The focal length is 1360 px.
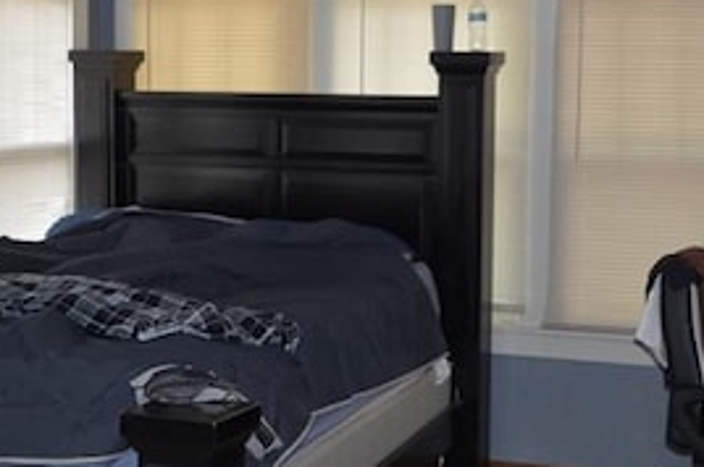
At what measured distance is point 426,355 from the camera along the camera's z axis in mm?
4466

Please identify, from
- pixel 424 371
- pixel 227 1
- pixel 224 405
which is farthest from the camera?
pixel 227 1

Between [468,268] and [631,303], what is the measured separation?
70cm

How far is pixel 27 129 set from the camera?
203 inches

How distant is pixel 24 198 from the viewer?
515cm

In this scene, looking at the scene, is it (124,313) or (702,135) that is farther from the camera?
(702,135)

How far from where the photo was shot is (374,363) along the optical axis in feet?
12.9

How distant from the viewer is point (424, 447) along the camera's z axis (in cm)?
446

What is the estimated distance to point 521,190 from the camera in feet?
16.9

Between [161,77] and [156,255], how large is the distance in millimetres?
1504

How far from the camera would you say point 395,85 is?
524cm

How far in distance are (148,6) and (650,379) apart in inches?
97.9

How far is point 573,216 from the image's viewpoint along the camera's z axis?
510 centimetres

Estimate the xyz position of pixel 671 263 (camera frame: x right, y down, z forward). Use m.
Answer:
(0.91, 0.08, 3.89)

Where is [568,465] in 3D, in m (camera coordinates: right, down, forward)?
(0.81, 0.87, 5.18)

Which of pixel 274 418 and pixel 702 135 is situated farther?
pixel 702 135

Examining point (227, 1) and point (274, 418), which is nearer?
point (274, 418)

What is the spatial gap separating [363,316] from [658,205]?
1.51m

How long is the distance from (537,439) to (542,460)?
8 cm

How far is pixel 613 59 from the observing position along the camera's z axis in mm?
4984

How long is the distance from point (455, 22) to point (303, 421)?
220 cm

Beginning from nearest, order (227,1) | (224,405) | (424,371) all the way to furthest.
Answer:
1. (224,405)
2. (424,371)
3. (227,1)

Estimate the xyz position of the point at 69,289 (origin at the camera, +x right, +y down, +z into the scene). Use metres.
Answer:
(-0.73, 0.14, 3.51)
